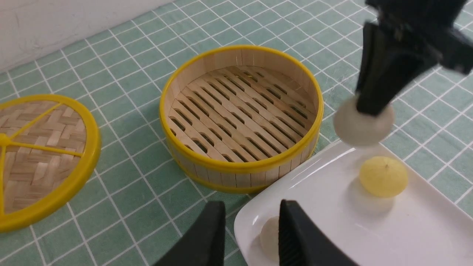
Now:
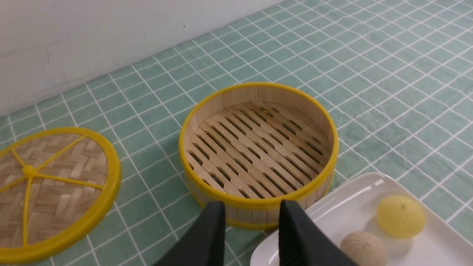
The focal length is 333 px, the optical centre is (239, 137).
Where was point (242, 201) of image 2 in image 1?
[225, 165]
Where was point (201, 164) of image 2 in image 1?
[183, 129]
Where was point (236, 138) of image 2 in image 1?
[220, 103]
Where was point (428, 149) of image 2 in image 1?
[412, 111]
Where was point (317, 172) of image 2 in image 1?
[301, 135]
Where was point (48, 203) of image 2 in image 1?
[25, 171]
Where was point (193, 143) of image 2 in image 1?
[175, 109]
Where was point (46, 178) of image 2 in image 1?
[21, 146]
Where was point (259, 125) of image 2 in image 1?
[243, 90]
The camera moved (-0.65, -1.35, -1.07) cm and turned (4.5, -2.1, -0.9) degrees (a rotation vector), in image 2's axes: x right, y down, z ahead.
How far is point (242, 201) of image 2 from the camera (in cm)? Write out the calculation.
In image 1: (225, 165)
Lens distortion: small
Without the rotation = (225, 165) rotated by (-4.5, 2.1, 0.9) degrees = (236, 191)
Shift in y = 191 - 201 = -10 px
Pixels from centre = 191 - 137 = 54 px
Depth = (focal length * move down - pixels from centre * move ahead) / shift = (333 * (-1.35) - 54 * (-1.07)) / (-10) = (-449.55 - (-57.78)) / (-10) = -391.77 / (-10) = 39.2 cm
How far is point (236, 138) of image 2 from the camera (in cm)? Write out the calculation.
In image 1: (220, 103)
Lens distortion: small
Without the rotation = (220, 103) rotated by (-4.5, 2.1, 0.9) degrees = (233, 129)
Shift in y = 129 - 138 = -9 px, too small to triangulate
Estimated depth ~ 51.6 cm
